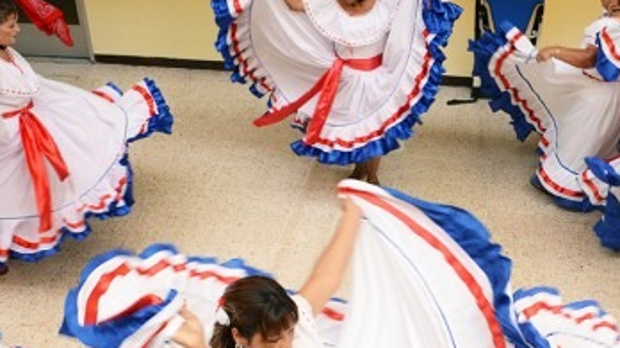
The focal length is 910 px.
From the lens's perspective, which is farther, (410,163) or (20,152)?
(410,163)

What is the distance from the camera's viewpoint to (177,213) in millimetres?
4725

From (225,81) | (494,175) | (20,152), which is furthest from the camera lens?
(225,81)

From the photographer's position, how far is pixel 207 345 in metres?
1.95

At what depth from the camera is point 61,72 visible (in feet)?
21.6

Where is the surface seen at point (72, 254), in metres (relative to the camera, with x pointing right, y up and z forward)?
(-1.11, -0.38, 4.41)

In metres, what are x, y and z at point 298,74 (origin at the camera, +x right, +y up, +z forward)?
(-0.05, 0.51, 4.77)

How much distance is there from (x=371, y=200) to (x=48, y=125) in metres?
2.24

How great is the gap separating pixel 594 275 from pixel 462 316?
7.05ft

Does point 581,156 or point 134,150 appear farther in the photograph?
point 134,150

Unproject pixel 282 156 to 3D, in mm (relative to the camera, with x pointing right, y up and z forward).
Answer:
(-154, 101, 5306)

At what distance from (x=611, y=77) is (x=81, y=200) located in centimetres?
252

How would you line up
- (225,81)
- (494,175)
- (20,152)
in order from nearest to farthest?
(20,152), (494,175), (225,81)

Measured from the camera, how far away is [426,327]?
2.23 meters

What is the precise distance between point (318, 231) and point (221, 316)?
2460mm

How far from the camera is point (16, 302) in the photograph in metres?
4.08

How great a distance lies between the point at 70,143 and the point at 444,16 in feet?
5.84

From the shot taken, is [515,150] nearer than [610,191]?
No

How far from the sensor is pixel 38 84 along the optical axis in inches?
162

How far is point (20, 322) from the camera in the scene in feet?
12.9

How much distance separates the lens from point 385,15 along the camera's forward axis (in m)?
4.48

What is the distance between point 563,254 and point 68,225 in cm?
227

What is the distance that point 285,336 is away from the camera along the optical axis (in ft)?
6.61
